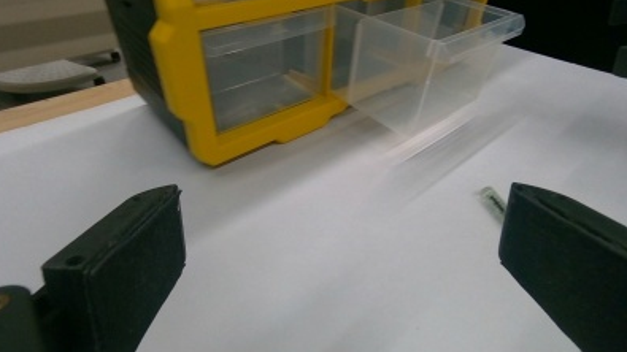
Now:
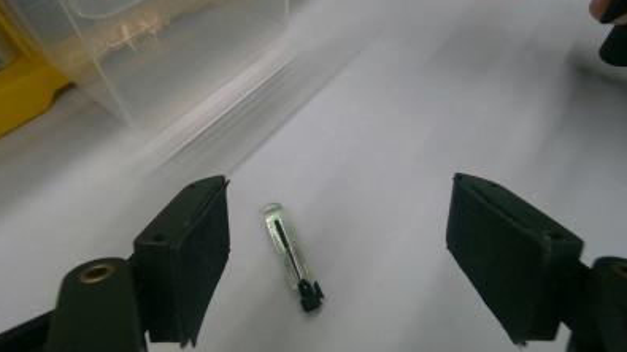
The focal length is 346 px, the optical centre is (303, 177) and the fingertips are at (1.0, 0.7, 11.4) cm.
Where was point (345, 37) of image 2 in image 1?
[505, 111]
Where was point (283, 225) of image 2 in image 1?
[497, 199]
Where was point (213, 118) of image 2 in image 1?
[428, 143]
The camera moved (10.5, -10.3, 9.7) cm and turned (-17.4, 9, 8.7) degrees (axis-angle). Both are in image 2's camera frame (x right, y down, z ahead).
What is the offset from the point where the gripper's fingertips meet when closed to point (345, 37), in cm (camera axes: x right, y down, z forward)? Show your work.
Match in image 1: (505, 111)
Lens distortion: small
With the camera's turn undone = (505, 111) rotated by (17.4, -9, -8.7) degrees = (436, -27)
Parallax in x = 436 − 345 = 91 px
Pixels from centre = 436 − 303 = 133 px
Depth = (focal length × move right − pixels from centre × move ahead) / parallax = (346 × 10.5 − 133 × 9.7) / 91 = (3633 − 1290.1) / 91 = 2342.9 / 91 = 25.7 cm
Right of the camera = (x − centre x) × depth / focal length = (345 − 303) × 25.7 / 346 = 3.1 cm
Down from the camera = (y − centre y) × depth / focal length = (37 − 177) × 25.7 / 346 = -10.4 cm
Offset = (right, down, depth) − fingertips = (3.1, -10.4, 25.7) − (1.0, 0.7, 11.4) = (2.1, -11.1, 14.3) cm
Between the fingers? no
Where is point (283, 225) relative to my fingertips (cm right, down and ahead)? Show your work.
Match in image 1: (497, 199)
Lens distortion: small
With the camera's turn undone = (497, 199) rotated by (17.4, -9, -8.7) degrees = (430, 70)
Parallax in y = 70 − 225 = -155 px
Pixels from centre = 70 − 177 = -107 px
Depth = (focal length × move down − pixels from centre × move ahead) / parallax = (346 × (-10.3) − (-107) × 9.7) / (-155) = (-3563.8 − (-1037.9)) / (-155) = -2525.9 / (-155) = 16.3 cm
Right of the camera = (x − centre x) × depth / focal length = (283 − 303) × 16.3 / 346 = -0.9 cm
Down from the camera = (y − centre y) × depth / focal length = (225 − 177) × 16.3 / 346 = 2.3 cm
Offset = (right, down, depth) − fingertips = (-0.9, 2.3, 16.3) − (1.0, 0.7, 11.4) = (-1.9, 1.6, 4.9) cm
Between the fingers? no
